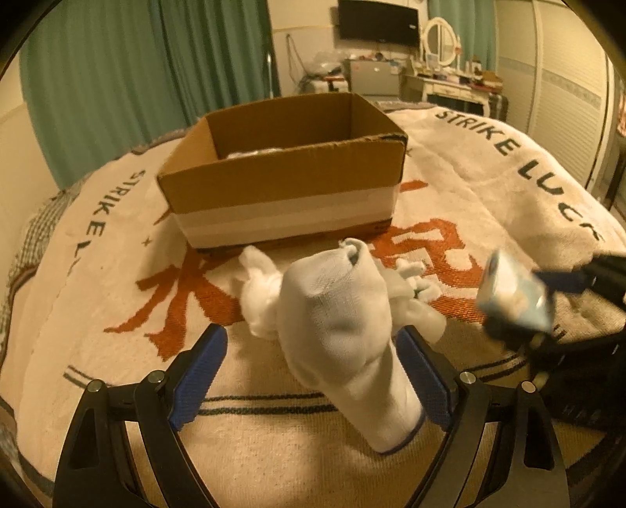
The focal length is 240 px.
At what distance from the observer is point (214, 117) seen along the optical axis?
10.84 inches

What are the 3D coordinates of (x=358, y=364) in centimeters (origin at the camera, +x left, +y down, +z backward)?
(-2.2, 4.7, -10.3)

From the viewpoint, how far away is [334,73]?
1360 millimetres

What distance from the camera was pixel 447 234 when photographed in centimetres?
23.1

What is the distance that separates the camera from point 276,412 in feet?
0.471

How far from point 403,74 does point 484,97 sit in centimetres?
76.1

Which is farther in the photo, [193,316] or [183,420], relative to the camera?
[193,316]

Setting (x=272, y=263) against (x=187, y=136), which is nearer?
(x=272, y=263)

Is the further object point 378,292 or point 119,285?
point 119,285

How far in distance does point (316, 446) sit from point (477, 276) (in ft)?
0.669

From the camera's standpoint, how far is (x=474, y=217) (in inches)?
9.43

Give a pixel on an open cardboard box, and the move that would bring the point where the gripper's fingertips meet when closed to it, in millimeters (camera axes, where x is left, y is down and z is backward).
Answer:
(286,176), offset (18, -101, -45)

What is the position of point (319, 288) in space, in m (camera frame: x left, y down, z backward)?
(-0.004, 0.011, -0.105)

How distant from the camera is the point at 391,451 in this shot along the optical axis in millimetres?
111

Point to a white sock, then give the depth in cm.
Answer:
[344, 332], 10.1 cm

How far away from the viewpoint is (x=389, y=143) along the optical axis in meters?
0.167

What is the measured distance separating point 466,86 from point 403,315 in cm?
227.2

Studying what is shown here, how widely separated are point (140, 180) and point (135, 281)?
295mm

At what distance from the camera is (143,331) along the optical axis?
19.0cm
